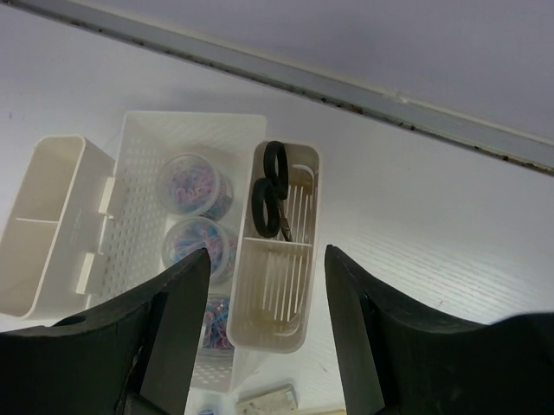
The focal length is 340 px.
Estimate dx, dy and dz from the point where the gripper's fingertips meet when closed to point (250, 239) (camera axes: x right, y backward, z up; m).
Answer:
(-0.012, -0.058, 0.002)

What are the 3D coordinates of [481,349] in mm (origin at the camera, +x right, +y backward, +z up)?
(24, -40, -17)

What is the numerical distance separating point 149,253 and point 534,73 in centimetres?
36.7

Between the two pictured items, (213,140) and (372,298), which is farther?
(213,140)

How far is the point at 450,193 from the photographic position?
1.061 ft

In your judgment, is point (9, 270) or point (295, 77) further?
point (295, 77)

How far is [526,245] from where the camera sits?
0.303 m

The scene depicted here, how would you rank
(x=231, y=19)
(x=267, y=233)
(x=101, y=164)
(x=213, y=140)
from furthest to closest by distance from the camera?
(x=231, y=19)
(x=213, y=140)
(x=101, y=164)
(x=267, y=233)

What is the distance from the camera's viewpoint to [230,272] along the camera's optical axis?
30.7 centimetres

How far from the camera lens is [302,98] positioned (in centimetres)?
36.9

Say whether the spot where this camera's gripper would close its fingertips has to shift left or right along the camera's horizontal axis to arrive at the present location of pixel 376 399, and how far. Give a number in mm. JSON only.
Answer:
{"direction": "right", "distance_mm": 26}

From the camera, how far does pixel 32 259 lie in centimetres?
23.8

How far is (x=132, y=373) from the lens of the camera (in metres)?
0.071

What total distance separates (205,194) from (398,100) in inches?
8.93

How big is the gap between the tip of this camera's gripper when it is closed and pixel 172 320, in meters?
0.059

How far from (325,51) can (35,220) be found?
0.301 m

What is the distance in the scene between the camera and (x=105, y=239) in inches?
10.26

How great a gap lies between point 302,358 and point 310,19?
0.315 meters

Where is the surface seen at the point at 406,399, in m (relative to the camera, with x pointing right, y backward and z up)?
(0.023, -0.061, -0.034)

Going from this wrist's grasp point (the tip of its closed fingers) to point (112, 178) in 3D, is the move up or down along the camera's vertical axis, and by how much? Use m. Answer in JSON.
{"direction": "up", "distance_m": 0.043}

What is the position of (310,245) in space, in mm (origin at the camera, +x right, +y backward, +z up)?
(19, -202, -21)

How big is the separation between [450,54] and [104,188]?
30.1cm

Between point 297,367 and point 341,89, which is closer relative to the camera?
point 297,367

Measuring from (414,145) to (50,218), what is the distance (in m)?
0.322

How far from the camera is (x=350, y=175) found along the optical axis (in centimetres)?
34.2

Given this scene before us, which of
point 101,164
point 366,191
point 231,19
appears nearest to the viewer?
point 101,164

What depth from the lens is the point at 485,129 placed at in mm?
343
